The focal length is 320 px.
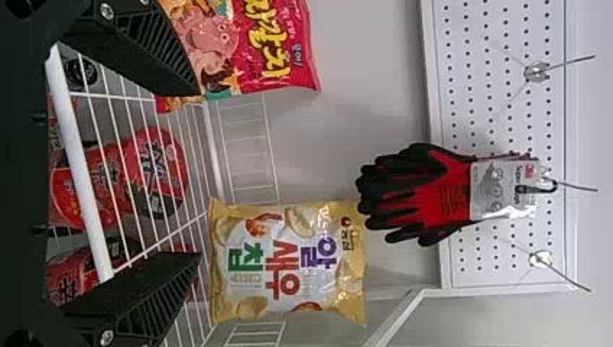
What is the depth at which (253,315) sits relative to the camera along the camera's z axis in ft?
1.464

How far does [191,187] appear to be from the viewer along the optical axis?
536 mm

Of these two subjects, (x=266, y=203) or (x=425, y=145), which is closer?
(x=425, y=145)

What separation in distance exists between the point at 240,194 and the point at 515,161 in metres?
0.403

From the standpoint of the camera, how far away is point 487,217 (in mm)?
406

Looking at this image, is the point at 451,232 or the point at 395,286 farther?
the point at 395,286

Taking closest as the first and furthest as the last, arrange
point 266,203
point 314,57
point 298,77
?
point 298,77 → point 314,57 → point 266,203

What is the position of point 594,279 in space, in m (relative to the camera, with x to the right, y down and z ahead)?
(0.441, 0.168, 0.486)

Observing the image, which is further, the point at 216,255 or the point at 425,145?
the point at 216,255

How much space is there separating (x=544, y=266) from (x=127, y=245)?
66.1cm

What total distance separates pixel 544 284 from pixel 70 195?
0.703 m

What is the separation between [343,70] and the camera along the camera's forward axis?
0.481 metres

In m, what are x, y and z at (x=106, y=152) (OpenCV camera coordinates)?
(-0.285, -0.027, 0.433)

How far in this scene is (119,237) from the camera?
519mm

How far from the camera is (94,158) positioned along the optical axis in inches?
17.37

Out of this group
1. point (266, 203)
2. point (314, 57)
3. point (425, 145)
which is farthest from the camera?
point (266, 203)

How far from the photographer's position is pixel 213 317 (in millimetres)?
454

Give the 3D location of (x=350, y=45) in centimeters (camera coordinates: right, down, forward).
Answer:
(5.9, -19.1, 47.3)

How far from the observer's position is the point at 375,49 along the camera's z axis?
1.543 feet

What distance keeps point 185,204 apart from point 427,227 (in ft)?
1.246

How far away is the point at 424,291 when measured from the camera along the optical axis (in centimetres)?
50.1

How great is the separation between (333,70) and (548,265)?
0.441 meters

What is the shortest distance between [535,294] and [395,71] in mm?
424
